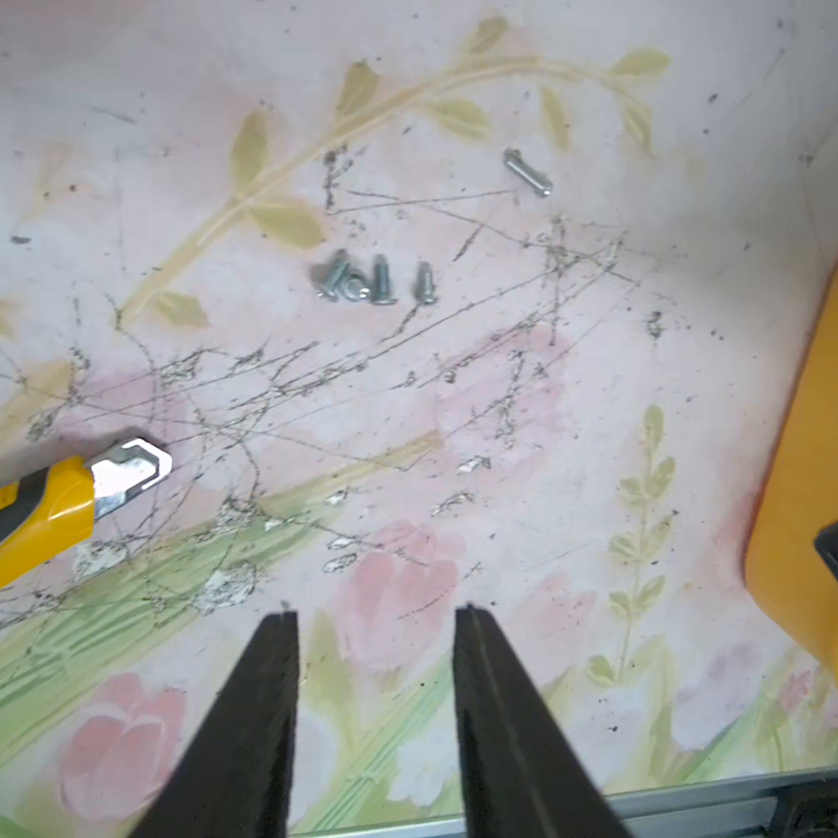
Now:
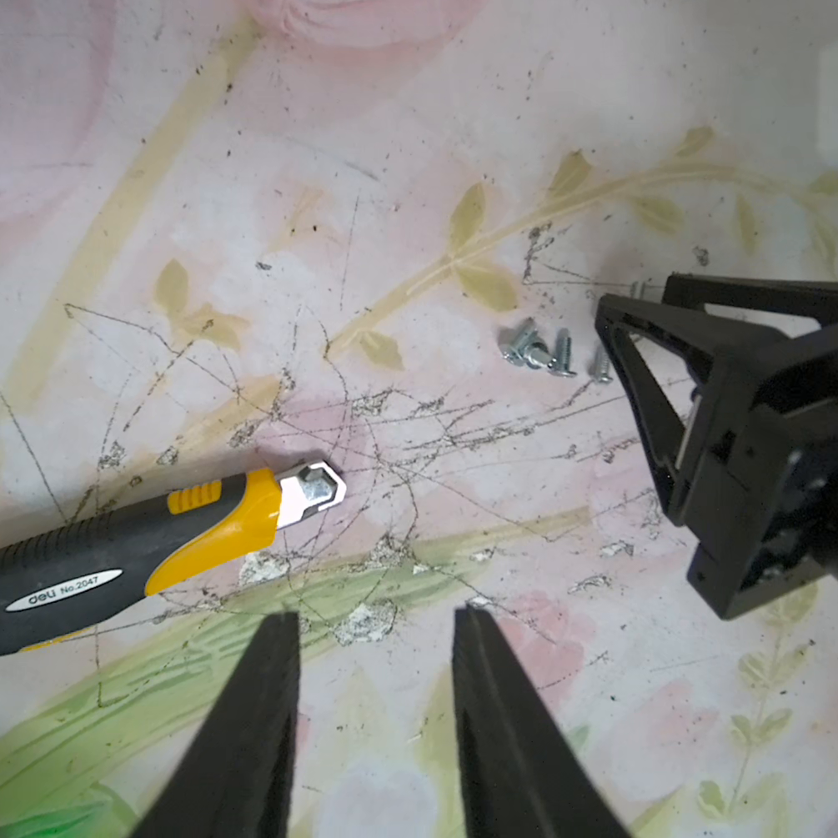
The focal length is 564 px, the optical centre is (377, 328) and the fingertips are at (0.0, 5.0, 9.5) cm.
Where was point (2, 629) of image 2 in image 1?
out of view
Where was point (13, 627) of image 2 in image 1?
out of view
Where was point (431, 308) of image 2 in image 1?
[228, 256]
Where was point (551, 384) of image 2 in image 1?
[377, 315]
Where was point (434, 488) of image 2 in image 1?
[271, 441]
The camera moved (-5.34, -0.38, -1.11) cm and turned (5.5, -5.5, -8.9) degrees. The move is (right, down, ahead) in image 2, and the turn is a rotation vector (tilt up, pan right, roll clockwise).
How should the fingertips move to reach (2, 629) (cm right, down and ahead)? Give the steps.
Match in image 1: out of view, so can't triangulate
Estimated depth ≈ 19.2 cm
Right of the camera ≈ -12.8 cm
Down from the camera ≈ 9.6 cm
From the fingertips = (right, down, depth) - fingertips = (-12.8, 9.6, 19.2) - (0.0, 5.0, 9.5) = (-12.8, 4.6, 9.7) cm
If I closed now, would that point be between the fingertips? no
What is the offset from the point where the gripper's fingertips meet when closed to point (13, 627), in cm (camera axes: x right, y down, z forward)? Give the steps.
Match in image 1: out of view, so can't triangulate
Estimated depth ≈ 19.4 cm
Right of the camera ≈ -12.5 cm
Down from the camera ≈ 9.7 cm
From the fingertips = (right, down, depth) - fingertips = (-12.5, 9.7, 19.4) - (0.0, 5.0, 9.5) = (-12.5, 4.7, 9.9) cm
If I closed now, would that point be between the fingertips? no
